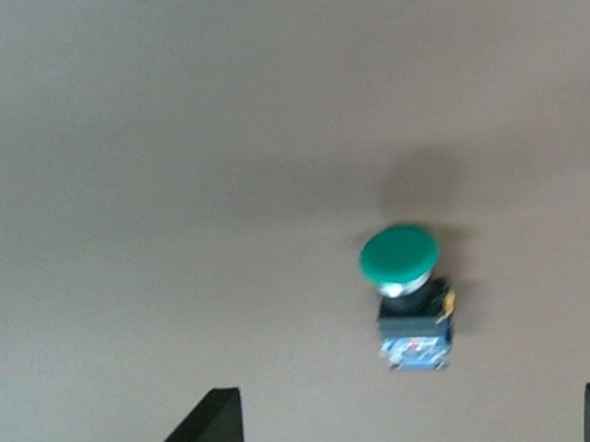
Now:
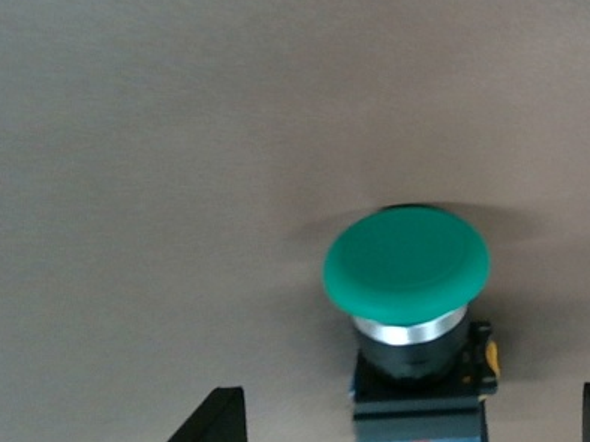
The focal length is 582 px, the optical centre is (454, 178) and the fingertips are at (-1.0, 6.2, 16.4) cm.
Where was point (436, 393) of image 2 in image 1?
[419, 315]
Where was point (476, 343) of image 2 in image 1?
[440, 293]
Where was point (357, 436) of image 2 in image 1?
[381, 338]
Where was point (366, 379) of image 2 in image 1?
[384, 311]
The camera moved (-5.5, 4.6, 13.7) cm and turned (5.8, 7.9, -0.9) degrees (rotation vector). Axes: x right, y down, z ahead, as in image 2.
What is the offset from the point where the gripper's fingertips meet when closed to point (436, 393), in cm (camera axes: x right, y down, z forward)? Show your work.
Match in image 1: (419, 315)
Lens distortion: small
With the camera's turn undone = (419, 315) rotated by (-5.8, -7.9, 0.9) degrees = (332, 381)
Shift in x = 332 - 436 = -104 px
Pixels from centre = 332 - 454 = -122 px
Depth = (focal length * move right - pixels from centre * move ahead) / shift = (582 * (-5.5) - (-122) * 13.7) / (-104) = (-3201 - (-1671.4)) / (-104) = -1529.6 / (-104) = 14.7 cm
Right of the camera = (x - centre x) * depth / focal length = (436 - 454) * 14.7 / 582 = -0.5 cm
Down from the camera = (y - centre y) * depth / focal length = (393 - 178) * 14.7 / 582 = 5.4 cm
From the fingertips = (right, down, depth) - fingertips = (-0.5, 5.4, 14.7) - (-1.0, 6.2, 16.4) = (0.5, -0.8, -1.7) cm
If I closed now, would that point be between the fingertips? yes
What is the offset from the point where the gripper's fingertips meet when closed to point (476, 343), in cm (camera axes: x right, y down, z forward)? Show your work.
Match in image 1: (440, 293)
Lens distortion: small
With the camera's turn undone = (440, 293) rotated by (-5.8, -7.9, 0.9) degrees = (355, 357)
Shift in x = 355 - 476 = -121 px
Pixels from centre = 355 - 454 = -99 px
Depth = (focal length * move right - pixels from centre * move ahead) / shift = (582 * (-5.5) - (-99) * 13.7) / (-121) = (-3201 - (-1356.3)) / (-121) = -1844.7 / (-121) = 15.2 cm
Right of the camera = (x - centre x) * depth / focal length = (476 - 454) * 15.2 / 582 = 0.6 cm
Down from the camera = (y - centre y) * depth / focal length = (343 - 178) * 15.2 / 582 = 4.3 cm
From the fingertips = (right, down, depth) - fingertips = (0.6, 4.3, 15.2) - (-1.0, 6.2, 16.4) = (1.6, -1.9, -1.2) cm
If I closed now, would that point be between the fingertips? no
